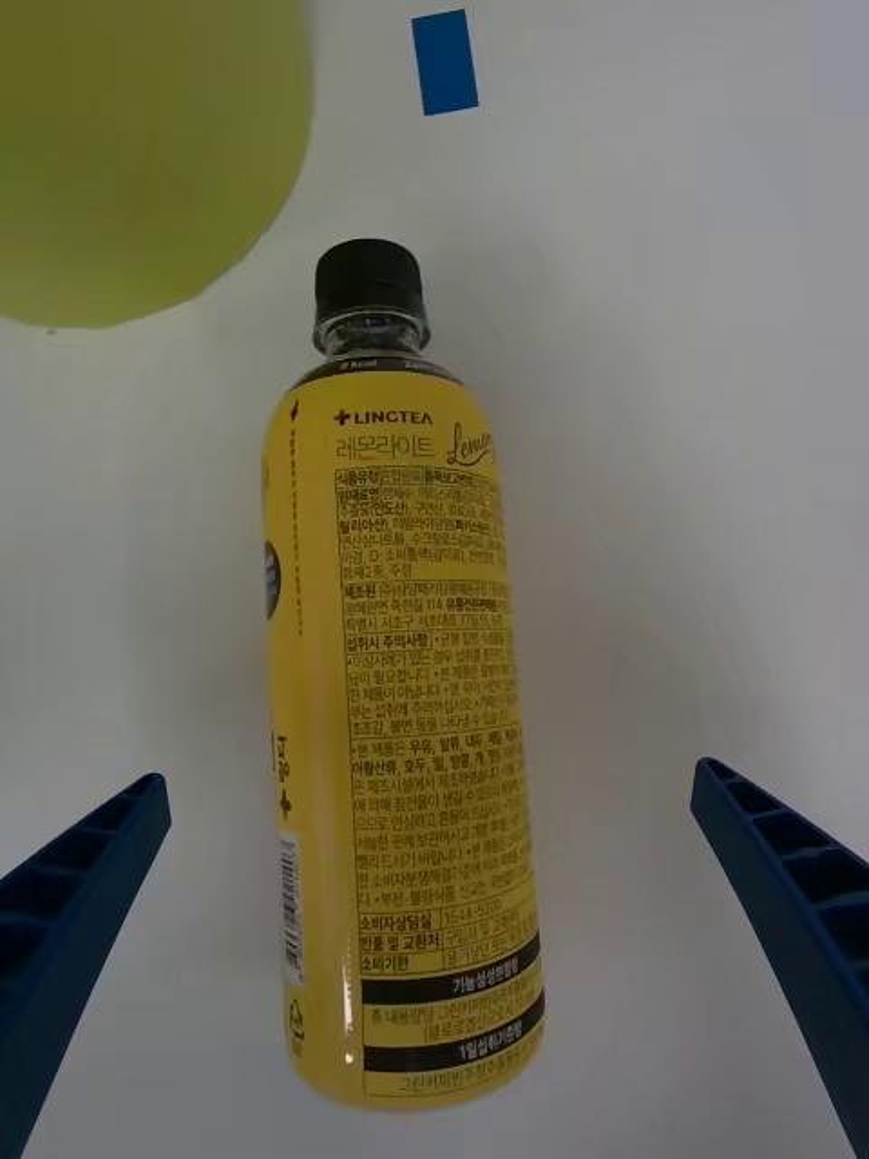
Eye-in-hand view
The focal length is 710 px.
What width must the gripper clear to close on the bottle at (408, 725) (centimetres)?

Roughly 6 centimetres.

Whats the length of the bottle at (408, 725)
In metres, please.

Roughly 0.20 metres.

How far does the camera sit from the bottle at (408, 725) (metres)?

Roughly 0.15 metres.

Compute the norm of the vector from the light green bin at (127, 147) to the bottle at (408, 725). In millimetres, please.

Roughly 157 millimetres.

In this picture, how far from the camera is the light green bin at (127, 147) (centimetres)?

Roughly 17 centimetres.

